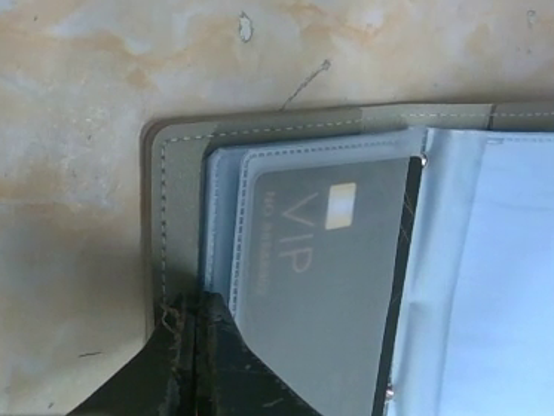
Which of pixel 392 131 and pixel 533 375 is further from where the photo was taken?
pixel 533 375

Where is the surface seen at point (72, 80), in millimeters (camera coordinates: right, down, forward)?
(-38, -24, 116)

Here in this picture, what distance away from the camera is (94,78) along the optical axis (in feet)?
0.389

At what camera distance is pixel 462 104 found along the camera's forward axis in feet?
0.589

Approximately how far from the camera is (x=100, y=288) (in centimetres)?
13.2

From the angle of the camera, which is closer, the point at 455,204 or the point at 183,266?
the point at 183,266

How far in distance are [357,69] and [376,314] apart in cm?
6.8

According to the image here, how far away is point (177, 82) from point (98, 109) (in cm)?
1.7

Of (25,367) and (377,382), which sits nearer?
(25,367)

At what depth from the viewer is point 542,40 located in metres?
0.192

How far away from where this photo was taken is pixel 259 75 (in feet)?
0.458

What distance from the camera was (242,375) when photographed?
97 mm

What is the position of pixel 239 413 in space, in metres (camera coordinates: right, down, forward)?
(-0.005, 0.026, 0.081)

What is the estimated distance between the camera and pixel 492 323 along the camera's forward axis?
19.2 cm

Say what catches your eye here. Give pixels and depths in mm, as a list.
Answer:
- card holder (446, 256): 185 mm

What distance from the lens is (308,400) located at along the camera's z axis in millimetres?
178

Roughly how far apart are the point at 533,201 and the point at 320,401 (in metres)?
0.080
